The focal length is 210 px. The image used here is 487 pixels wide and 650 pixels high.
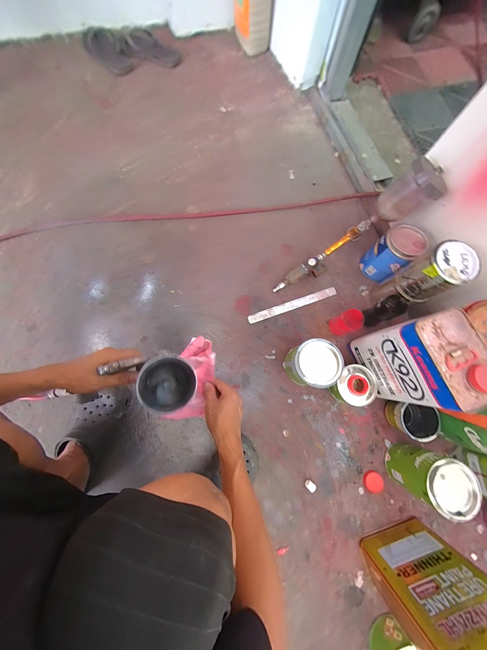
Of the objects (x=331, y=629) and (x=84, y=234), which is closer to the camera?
(x=331, y=629)

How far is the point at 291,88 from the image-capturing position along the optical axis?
85.9cm

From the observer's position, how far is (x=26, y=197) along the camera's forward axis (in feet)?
2.58

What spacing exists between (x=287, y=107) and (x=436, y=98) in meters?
0.61

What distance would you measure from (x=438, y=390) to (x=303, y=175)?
775 mm

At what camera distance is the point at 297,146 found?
0.79m

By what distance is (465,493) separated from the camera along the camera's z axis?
430 mm

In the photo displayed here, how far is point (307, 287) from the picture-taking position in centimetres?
66.2

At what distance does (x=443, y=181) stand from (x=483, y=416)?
52.2cm

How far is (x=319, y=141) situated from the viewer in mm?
782

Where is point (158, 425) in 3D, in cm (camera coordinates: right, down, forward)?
(-22.5, 26.7, 56.3)

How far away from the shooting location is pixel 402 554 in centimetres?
44.4

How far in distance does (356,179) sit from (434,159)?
0.27 meters

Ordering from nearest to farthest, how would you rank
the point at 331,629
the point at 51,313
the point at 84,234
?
the point at 331,629 < the point at 51,313 < the point at 84,234

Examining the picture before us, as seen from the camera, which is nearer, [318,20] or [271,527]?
[271,527]

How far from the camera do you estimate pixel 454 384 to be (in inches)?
14.22

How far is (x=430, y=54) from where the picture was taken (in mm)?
990

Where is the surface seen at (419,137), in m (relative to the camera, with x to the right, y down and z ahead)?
(0.690, -0.734, 0.827)

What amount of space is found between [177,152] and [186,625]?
106.6 cm

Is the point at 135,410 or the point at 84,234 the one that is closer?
the point at 135,410

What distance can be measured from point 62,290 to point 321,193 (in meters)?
0.93

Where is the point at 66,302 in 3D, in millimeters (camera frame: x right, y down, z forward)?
(-551, -70, 657)

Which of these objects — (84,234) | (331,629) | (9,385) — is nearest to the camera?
(9,385)
